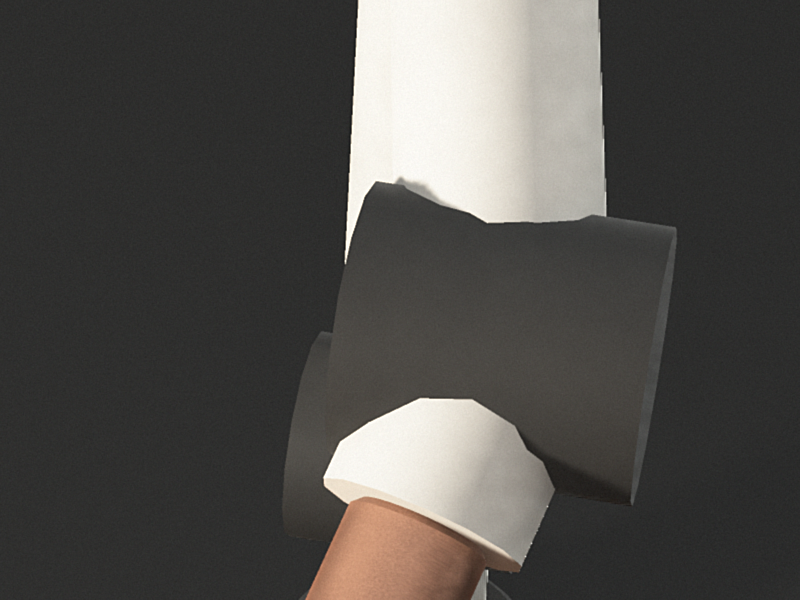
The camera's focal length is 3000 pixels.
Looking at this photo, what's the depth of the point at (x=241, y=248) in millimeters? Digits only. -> 1759
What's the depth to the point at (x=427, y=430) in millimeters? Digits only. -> 999
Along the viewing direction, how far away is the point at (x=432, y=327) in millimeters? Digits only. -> 997
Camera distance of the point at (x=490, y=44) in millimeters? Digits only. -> 1036
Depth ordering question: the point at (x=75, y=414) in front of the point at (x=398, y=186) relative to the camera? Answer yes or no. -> No.
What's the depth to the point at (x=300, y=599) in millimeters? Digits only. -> 1522
